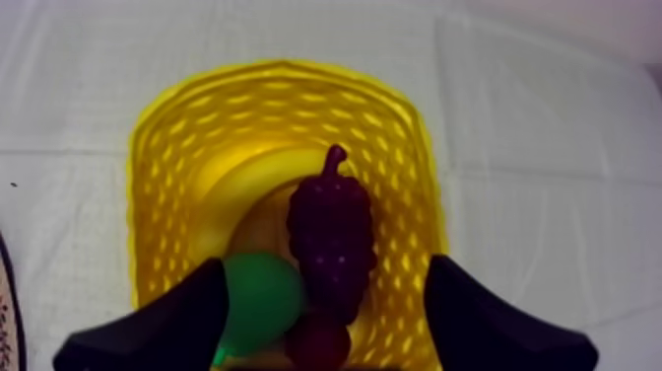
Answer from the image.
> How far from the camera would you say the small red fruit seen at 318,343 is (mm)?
Roughly 219 mm.
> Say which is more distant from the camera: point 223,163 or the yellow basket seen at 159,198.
Point 223,163.
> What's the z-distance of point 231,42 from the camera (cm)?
Roughly 32.6 cm.
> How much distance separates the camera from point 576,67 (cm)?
Roughly 43.4 cm.
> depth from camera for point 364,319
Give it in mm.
Roughly 274 mm.
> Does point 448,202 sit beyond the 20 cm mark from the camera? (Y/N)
Y.
